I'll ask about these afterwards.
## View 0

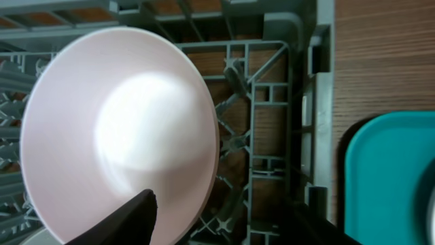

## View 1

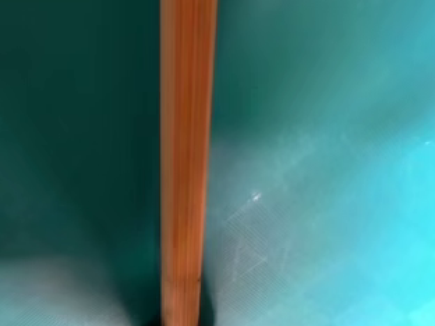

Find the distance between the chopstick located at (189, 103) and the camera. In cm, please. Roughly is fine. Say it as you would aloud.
seven centimetres

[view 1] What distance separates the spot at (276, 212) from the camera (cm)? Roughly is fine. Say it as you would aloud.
eight centimetres

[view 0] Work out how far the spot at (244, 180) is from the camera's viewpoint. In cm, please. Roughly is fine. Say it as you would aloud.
twenty-three centimetres

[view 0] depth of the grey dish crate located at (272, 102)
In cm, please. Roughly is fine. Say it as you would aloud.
twenty-one centimetres

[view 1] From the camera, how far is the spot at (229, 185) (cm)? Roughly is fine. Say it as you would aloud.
eight centimetres

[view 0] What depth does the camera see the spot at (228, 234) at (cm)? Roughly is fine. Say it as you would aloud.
twenty-two centimetres

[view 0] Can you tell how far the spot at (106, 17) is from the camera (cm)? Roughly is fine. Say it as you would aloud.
twenty centimetres

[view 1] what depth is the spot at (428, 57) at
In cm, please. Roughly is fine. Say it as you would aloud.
seven centimetres

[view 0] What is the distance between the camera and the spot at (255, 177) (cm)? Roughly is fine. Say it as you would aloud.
twenty-two centimetres

